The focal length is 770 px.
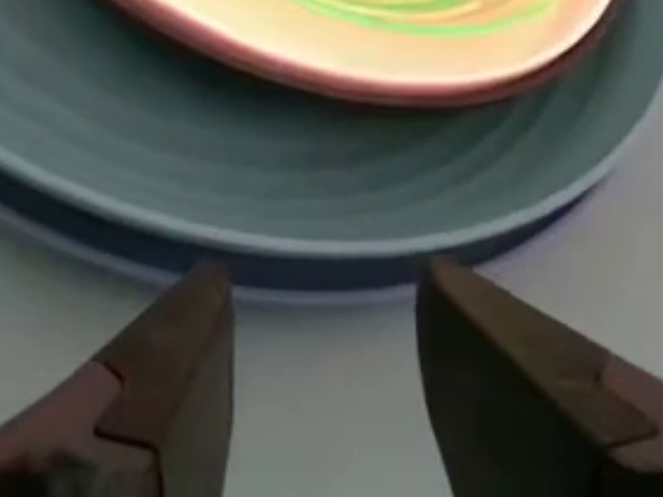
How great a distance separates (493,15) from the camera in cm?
18.8

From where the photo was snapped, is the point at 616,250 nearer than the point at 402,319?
No

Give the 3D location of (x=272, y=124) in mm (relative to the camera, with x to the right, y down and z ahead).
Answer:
(-14, -29, 181)

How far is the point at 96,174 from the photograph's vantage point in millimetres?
146

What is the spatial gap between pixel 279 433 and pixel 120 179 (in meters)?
0.063

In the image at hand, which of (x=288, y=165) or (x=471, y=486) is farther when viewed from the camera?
(x=288, y=165)

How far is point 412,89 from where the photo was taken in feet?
0.536

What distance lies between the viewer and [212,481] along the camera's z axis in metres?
0.091

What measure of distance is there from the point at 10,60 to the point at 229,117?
0.051 metres

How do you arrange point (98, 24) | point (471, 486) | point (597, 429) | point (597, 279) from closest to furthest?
point (597, 429) < point (471, 486) < point (98, 24) < point (597, 279)

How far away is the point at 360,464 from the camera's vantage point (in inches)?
6.79

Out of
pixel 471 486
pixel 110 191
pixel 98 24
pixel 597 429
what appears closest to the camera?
pixel 597 429

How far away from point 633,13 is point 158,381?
191mm

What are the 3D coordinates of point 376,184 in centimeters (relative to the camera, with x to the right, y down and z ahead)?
(1.0, -1.5, 17.8)

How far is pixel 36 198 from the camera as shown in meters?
0.134

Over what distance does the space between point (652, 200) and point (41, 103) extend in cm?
17.5

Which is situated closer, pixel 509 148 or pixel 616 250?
pixel 509 148

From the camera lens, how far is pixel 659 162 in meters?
0.246

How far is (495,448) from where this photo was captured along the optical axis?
0.084m

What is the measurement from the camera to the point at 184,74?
180 mm

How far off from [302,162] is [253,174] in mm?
13

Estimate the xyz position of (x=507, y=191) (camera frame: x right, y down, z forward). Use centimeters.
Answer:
(3.8, -1.3, 17.3)

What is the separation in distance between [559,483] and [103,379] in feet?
0.134
